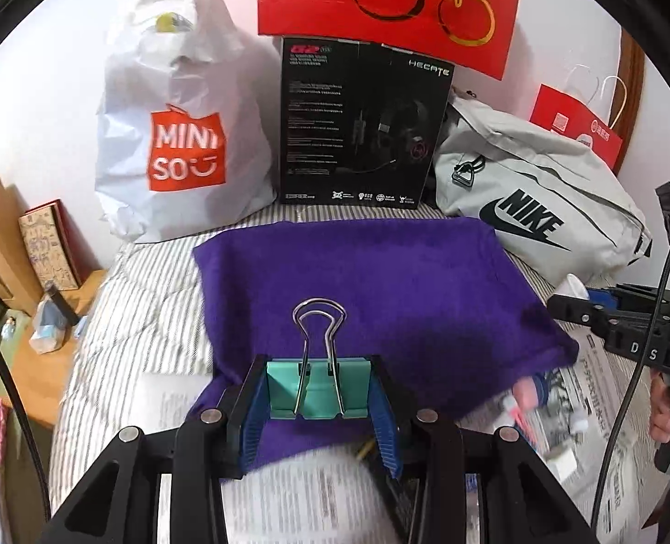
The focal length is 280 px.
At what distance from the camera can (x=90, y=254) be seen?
0.474m

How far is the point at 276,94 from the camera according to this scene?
0.957ft

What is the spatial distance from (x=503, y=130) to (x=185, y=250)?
0.430m

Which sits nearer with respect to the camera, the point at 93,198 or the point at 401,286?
the point at 401,286

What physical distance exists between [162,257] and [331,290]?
0.208 meters

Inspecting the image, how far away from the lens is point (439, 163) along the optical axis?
38.2 centimetres

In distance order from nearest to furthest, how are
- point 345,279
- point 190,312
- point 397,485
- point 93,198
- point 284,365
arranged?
point 284,365 < point 397,485 < point 190,312 < point 345,279 < point 93,198

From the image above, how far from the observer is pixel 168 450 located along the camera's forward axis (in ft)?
0.188

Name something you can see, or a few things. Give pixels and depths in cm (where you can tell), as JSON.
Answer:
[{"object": "purple towel", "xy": [368, 293], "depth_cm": 28.1}, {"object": "grey NIKE bag", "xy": [529, 211], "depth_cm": 31.3}, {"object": "closed black headset box", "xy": [359, 123], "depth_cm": 31.3}, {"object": "teal binder clip", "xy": [319, 389], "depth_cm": 10.2}, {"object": "white MINISO bag", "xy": [184, 146], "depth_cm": 22.3}, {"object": "red paper bag", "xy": [570, 123]}]

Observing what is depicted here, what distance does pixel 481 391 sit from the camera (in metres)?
0.212

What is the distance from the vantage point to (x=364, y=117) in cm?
30.8

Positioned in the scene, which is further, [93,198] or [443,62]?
[93,198]

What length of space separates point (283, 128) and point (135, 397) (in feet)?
1.067

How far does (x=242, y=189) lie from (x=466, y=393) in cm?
31.9

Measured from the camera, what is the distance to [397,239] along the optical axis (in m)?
0.327

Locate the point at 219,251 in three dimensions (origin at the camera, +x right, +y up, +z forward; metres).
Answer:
(-0.113, 0.021, 0.259)

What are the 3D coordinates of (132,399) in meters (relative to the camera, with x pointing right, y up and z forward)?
(-0.172, -0.106, 0.176)

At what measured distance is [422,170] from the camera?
1.219 ft
